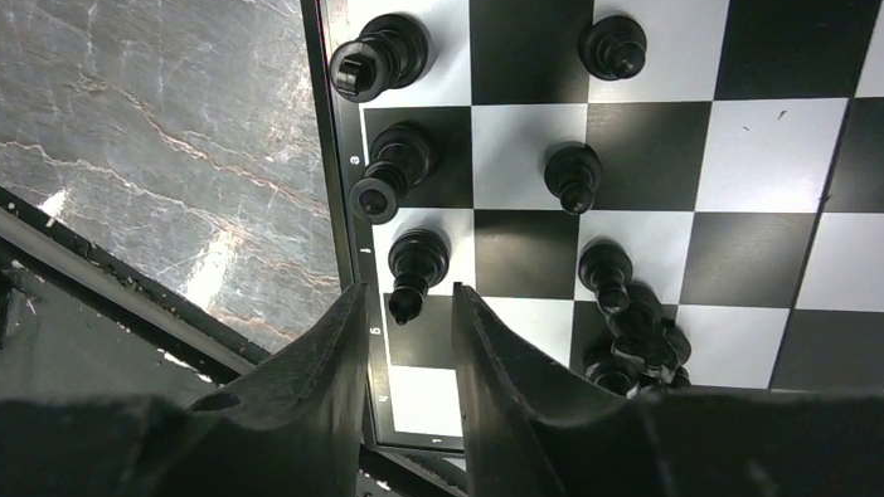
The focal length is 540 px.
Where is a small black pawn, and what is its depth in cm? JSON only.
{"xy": [613, 44], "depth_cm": 13.1}
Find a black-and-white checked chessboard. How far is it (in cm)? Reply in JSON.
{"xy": [773, 139], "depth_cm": 14.2}
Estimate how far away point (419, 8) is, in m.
0.144
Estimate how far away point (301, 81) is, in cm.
17.6
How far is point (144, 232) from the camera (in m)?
0.215
